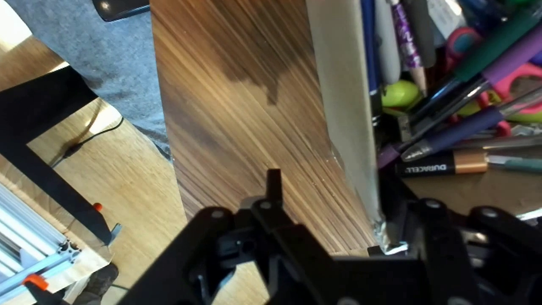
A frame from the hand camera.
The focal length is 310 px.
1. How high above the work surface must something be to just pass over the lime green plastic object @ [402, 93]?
6.4 cm
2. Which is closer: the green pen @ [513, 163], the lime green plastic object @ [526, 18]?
the lime green plastic object
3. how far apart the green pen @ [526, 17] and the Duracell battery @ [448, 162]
7.3 cm
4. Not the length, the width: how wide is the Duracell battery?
1.3 cm
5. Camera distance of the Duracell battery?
16.8 cm
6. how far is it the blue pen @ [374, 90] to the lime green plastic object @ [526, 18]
6.6 cm
